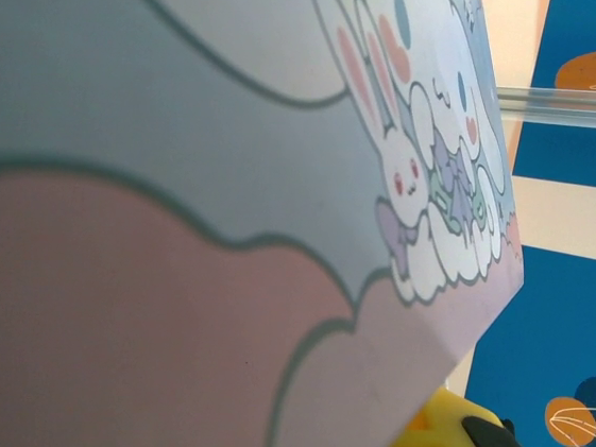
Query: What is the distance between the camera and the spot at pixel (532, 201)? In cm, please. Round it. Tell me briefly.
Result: From the viewpoint of this photo, the spot at pixel (532, 201) is 66 cm away.
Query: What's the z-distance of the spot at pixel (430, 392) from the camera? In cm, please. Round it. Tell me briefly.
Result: The spot at pixel (430, 392) lies at roughly 7 cm from the camera.
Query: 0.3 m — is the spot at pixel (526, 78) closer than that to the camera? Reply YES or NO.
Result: NO
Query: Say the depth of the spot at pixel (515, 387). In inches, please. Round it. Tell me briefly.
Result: The camera is separated from the spot at pixel (515, 387) by 24 in.
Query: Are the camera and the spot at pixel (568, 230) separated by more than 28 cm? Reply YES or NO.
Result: YES
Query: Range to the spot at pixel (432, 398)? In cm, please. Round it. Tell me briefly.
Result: The spot at pixel (432, 398) is at a depth of 7 cm.
